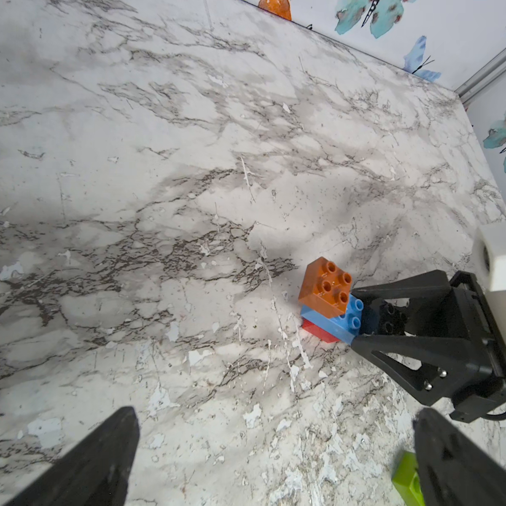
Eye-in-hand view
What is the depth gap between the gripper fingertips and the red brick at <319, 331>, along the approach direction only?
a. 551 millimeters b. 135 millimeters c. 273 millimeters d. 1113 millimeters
b. 135 millimeters
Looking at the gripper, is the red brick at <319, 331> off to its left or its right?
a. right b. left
a. right
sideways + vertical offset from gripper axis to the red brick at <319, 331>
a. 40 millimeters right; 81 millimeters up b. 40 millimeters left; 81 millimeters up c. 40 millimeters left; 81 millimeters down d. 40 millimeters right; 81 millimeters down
d. 40 millimeters right; 81 millimeters down
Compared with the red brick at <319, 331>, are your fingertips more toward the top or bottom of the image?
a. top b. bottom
b. bottom
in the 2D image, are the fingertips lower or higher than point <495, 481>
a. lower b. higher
b. higher
